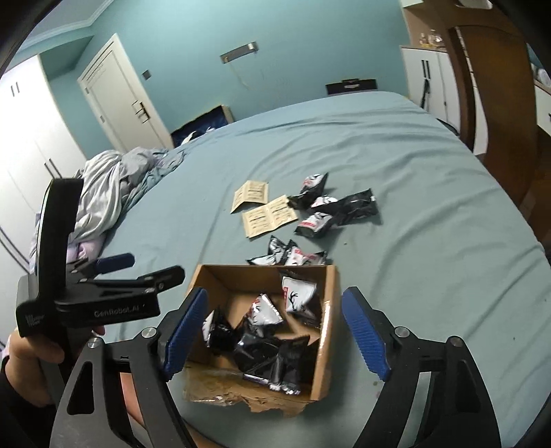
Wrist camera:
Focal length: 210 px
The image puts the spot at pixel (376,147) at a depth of 0.436 m.
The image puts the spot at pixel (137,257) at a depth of 0.463 m.
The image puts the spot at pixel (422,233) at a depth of 0.254 m.
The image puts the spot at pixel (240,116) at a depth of 1.921 m.
